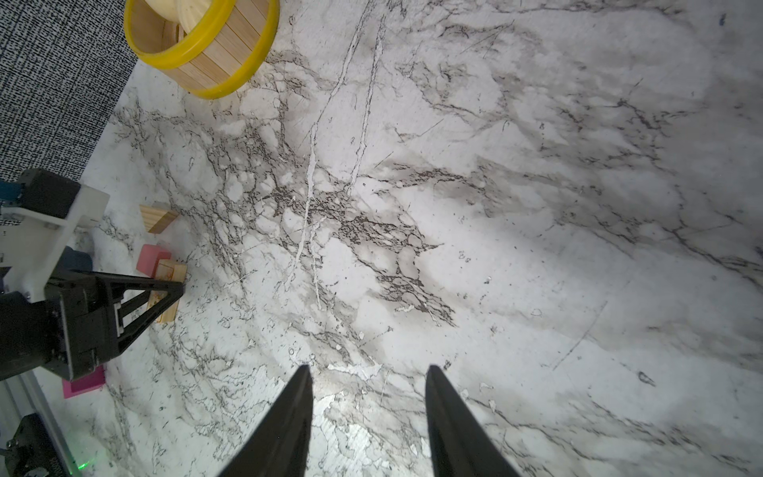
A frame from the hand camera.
Q: In this wrist-cam shot, is the red block at pixel (152, 252) on the left or the right side of the fingers?
A: left
Q: how far is the red block at pixel (152, 252) in front of gripper along the direction its pointing
Give it in inches.
A: 8.0
